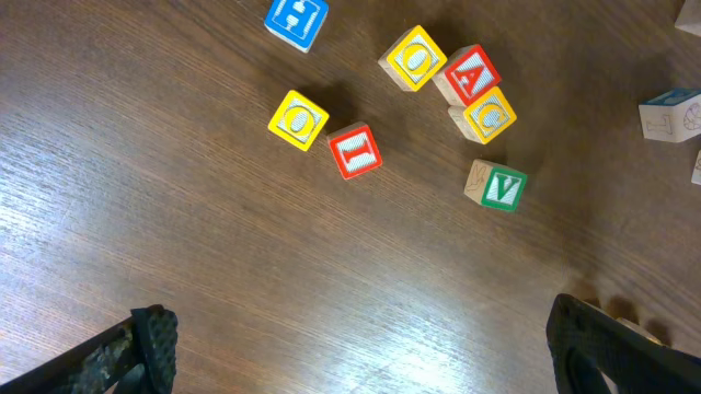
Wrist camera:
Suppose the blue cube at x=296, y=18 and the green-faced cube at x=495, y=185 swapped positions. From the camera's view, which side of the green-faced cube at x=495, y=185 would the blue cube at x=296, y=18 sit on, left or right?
right
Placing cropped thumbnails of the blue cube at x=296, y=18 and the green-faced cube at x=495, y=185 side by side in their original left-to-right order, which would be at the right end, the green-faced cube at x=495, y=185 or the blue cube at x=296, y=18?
the green-faced cube
